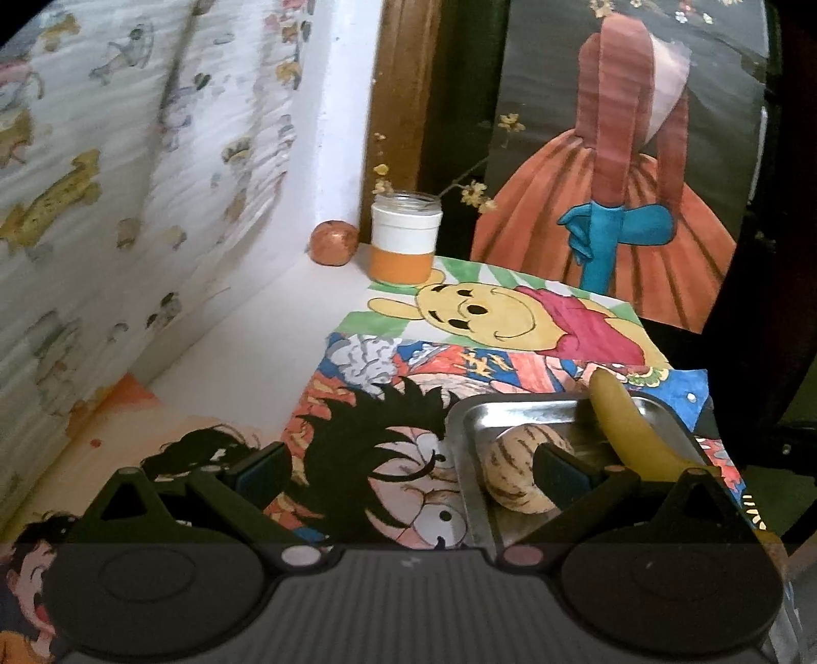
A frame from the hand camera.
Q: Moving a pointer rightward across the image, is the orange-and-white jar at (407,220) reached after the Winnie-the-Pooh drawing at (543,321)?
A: no
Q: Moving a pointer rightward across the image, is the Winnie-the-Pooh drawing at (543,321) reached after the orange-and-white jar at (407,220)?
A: yes
